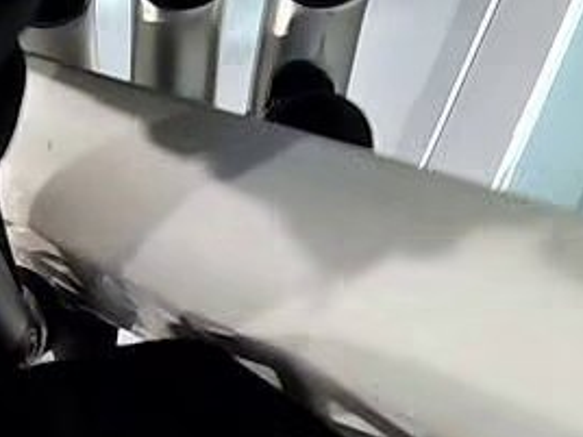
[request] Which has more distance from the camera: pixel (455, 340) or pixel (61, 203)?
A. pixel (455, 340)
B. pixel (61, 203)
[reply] B
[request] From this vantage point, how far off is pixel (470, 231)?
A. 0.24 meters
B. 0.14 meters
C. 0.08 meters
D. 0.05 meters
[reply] C
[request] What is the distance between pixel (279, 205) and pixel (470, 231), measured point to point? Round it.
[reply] 0.02 meters
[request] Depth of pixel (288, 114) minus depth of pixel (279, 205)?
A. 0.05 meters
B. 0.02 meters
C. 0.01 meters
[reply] A
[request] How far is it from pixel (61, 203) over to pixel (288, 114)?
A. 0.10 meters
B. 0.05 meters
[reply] B
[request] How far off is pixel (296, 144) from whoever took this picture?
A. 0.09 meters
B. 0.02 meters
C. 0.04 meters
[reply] A
